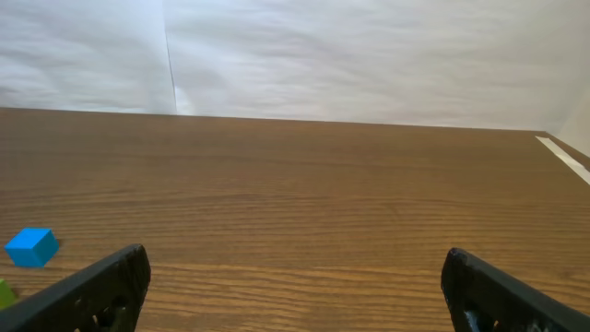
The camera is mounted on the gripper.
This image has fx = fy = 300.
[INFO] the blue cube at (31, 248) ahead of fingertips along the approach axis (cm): 13.9
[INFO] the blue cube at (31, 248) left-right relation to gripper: left
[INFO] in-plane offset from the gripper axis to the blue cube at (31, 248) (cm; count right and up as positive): -25.4, -12.9
